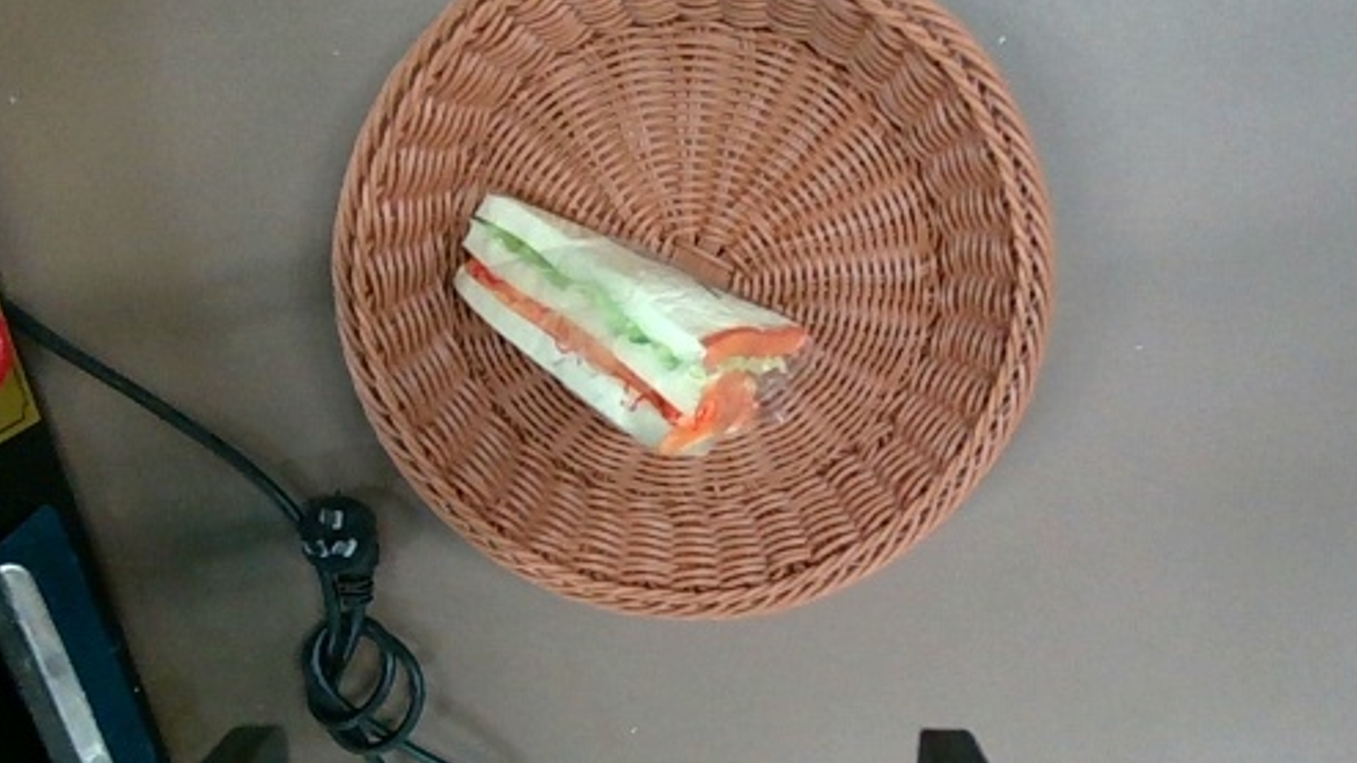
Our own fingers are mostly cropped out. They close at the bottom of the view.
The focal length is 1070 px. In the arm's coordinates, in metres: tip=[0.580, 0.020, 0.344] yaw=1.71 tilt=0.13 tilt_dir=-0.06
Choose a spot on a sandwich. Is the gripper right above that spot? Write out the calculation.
Sandwich: pixel (633, 319)
Where the gripper would land: (669, 369)
Offset right in the picture ≈ -0.013 m
Offset up in the picture ≈ 0.013 m
Picture right, in the arm's axes = (cos(yaw), sin(yaw)) = (cos(1.71), sin(1.71)) = (-0.139, 0.990)
Picture up, in the arm's axes = (-sin(yaw), cos(yaw)) = (-0.990, -0.139)
Move = offset right × picture right + offset up × picture up = -0.013 × (-0.139, 0.990) + 0.013 × (-0.990, -0.139) = (-0.011, -0.015) m
Goal = tip + move = (0.580, 0.020) + (-0.011, -0.015) = (0.569, 0.005) m
Length of the move = √((-0.011)² + (-0.015)²) = 0.019 m
Lined up (within 0.02 m)? 0.019 < 0.02, so yes
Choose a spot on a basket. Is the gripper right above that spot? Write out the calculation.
Basket: pixel (905, 116)
Where the gripper would land: (669, 369)
Offset right in the picture ≈ 0.095 m
Offset up in the picture ≈ 0.083 m
Picture right, in the arm's axes = (cos(yaw), sin(yaw)) = (cos(1.71), sin(1.71)) = (-0.139, 0.990)
Picture up, in the arm's axes = (-sin(yaw), cos(yaw)) = (-0.990, -0.139)
Move = offset right × picture right + offset up × picture up = 0.095 × (-0.139, 0.990) + 0.083 × (-0.990, -0.139) = (-0.095, 0.083) m
Goal = tip + move = (0.580, 0.020) + (-0.095, 0.083) = (0.485, 0.103) m
Length of the move = √((-0.095)² + 0.083²) = 0.126 m
Lined up (within 0.02 m)? 0.126 ≥ 0.02, so no
